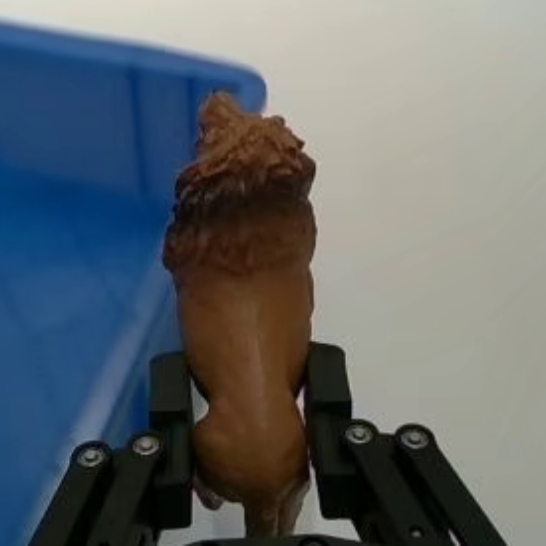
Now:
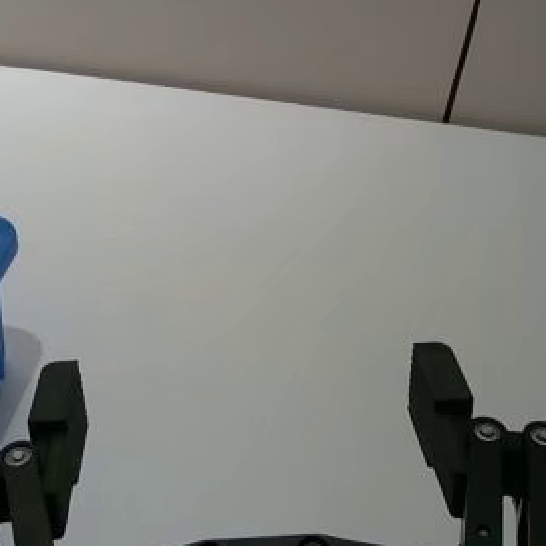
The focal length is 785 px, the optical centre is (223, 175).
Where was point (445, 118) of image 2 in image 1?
out of view
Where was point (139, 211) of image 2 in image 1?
[368, 79]
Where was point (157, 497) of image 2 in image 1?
[417, 384]
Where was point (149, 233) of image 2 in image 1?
[382, 103]
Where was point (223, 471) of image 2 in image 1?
[488, 363]
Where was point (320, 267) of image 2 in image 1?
out of view
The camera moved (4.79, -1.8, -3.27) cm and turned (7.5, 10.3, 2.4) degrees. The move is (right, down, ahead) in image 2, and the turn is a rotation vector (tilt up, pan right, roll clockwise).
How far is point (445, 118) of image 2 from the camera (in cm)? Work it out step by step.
Same point in image 1: out of view, so can't triangulate
Depth: about 57.1 cm
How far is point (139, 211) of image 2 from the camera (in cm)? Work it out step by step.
Same point in image 1: (368, 79)
Lens distortion: small
With the camera's turn undone = (368, 79) rotated by (-7.5, -10.3, -2.4) degrees = (223, 180)
Shift in x = 223 - 139 = 84 px
Pixels from centre = 223 - 223 = 0 px
Depth = (focal length * move right - pixels from centre * move ahead) / shift = (785 * 4.79 - 0 * (-3.27)) / 84 = (3760.15 - 0) / 84 = 3760.15 / 84 = 44.8 cm
